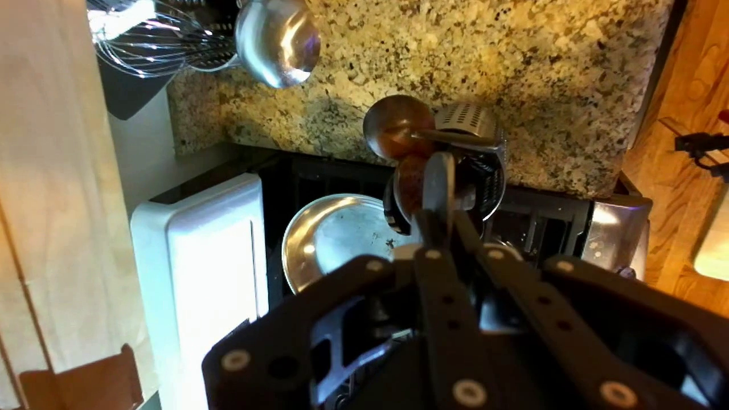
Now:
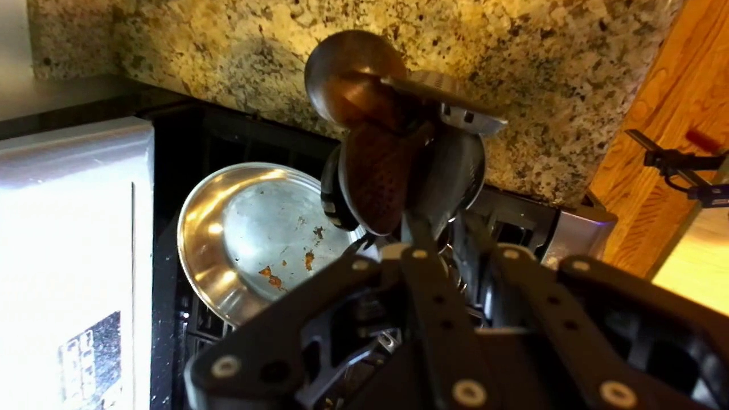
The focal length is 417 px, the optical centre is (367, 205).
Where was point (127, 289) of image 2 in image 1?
[253, 302]
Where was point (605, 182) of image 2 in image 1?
[671, 165]
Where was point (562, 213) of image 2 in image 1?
[596, 203]
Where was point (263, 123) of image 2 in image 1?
[337, 162]
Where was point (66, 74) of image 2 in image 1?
[195, 149]
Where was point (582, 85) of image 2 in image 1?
[593, 95]
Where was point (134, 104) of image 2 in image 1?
[242, 163]
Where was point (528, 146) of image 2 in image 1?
[556, 150]
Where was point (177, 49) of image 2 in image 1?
[267, 116]
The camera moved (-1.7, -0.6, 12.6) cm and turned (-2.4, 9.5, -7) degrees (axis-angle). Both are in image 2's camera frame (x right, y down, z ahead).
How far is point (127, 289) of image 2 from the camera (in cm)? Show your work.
Match in image 1: (253, 302)
Lens distortion: small
Corrected for the turn = (253, 302) rotated by (2.4, -9.5, 7) degrees = (165, 270)
Shift in x = 165 − 127 = 38 px
Pixels from centre = 165 − 367 = -202 px
Depth = (focal length × move right − pixels from centre × move ahead) ÷ shift = (417 × (-1.7) − (-202) × 12.6) ÷ 38 = (-708.9 − (-2545.2)) ÷ 38 = 1836.3 ÷ 38 = 48.3 cm
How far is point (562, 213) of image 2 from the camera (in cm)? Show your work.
Match in image 1: (596, 203)
Lens distortion: small
Corrected for the turn = (596, 203) rotated by (2.4, -9.5, 7) degrees = (513, 208)
Shift in x = 513 − 562 = -49 px
Pixels from centre = 513 − 367 = 146 px
Depth = (focal length × move right − pixels from centre × move ahead) ÷ shift = (417 × (-1.7) − 146 × 12.6) ÷ (-49) = (-708.9 − 1839.6) ÷ (-49) = -2548.5 ÷ (-49) = 52.0 cm
